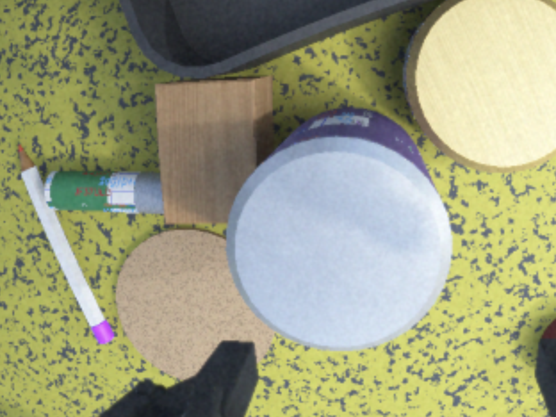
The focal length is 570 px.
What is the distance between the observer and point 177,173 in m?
0.250

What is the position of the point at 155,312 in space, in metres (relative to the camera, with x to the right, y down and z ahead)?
(-0.070, 0.058, 0.317)

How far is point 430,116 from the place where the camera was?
23.5cm

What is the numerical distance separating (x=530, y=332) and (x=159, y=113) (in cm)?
22.5

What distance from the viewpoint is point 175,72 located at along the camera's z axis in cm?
22.7

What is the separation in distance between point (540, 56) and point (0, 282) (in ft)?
1.080

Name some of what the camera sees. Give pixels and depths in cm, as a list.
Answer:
- block (211, 143): 24.4 cm
- coaster (184, 302): 31.2 cm
- pencil (63, 250): 31.0 cm
- can (341, 234): 17.6 cm
- battery (104, 191): 28.4 cm

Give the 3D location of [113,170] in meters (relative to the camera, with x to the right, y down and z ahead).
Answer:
(-0.090, -0.022, 0.302)

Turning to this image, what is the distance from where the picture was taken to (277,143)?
284mm

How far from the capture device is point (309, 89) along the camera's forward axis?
27.5 cm

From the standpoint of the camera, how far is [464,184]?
0.899 ft

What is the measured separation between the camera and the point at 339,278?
0.592 feet

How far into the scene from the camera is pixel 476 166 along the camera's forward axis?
0.783 ft
